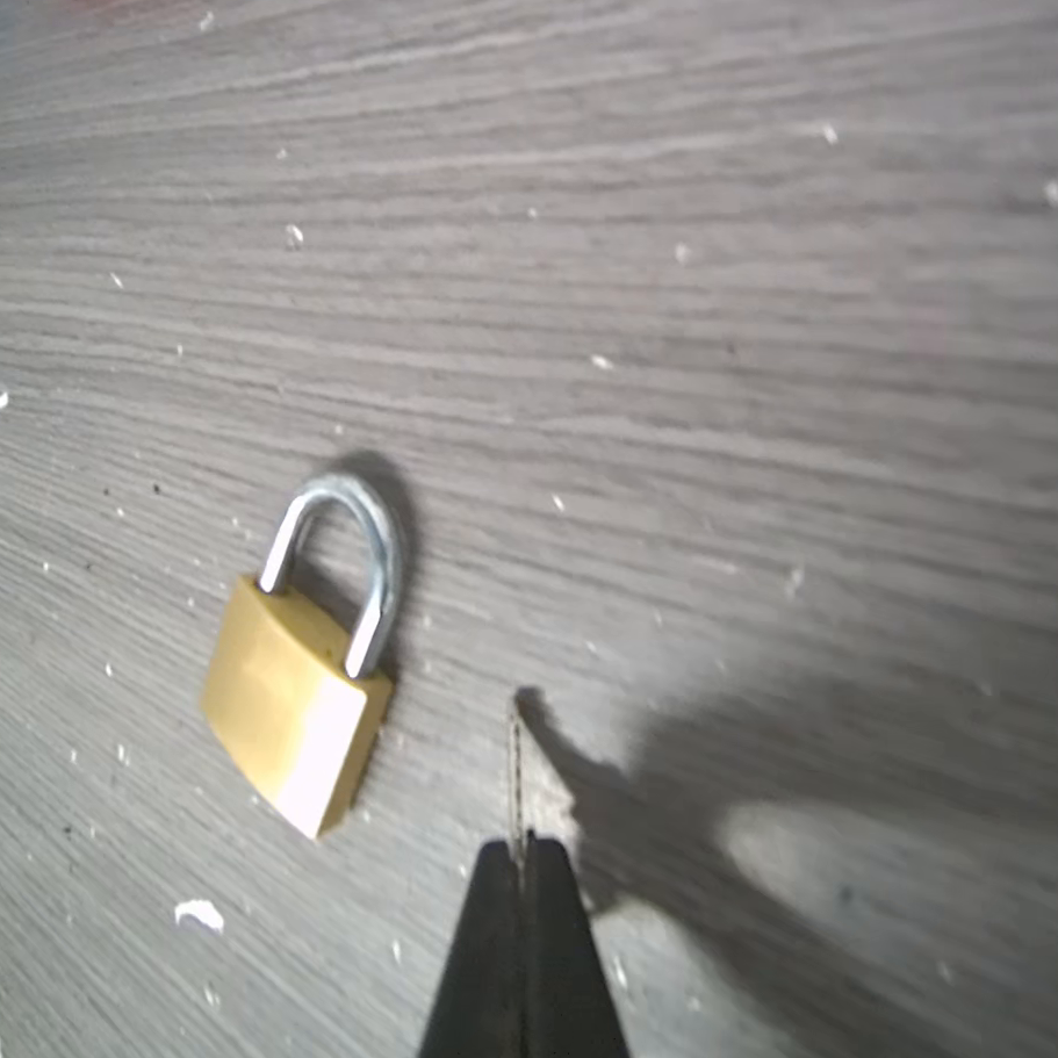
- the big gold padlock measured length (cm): 5.2
